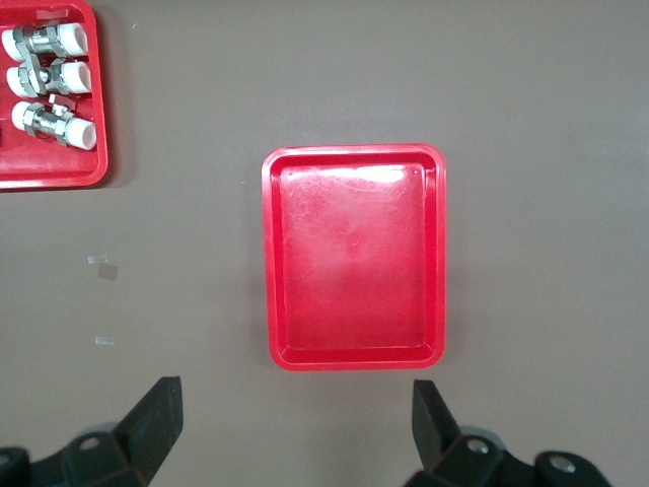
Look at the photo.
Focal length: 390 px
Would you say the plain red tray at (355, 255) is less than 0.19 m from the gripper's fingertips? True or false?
False
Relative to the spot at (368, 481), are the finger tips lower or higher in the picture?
Higher
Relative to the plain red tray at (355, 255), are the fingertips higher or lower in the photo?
Lower
